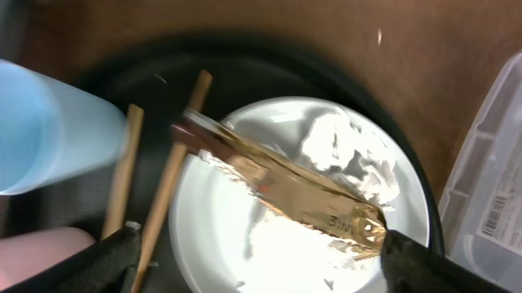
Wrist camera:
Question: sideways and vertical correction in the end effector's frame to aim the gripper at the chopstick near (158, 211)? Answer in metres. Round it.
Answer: You'd move 0.09 metres to the left and 0.07 metres down.

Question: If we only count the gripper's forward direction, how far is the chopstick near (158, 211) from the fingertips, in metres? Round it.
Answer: Something like 0.11 metres.

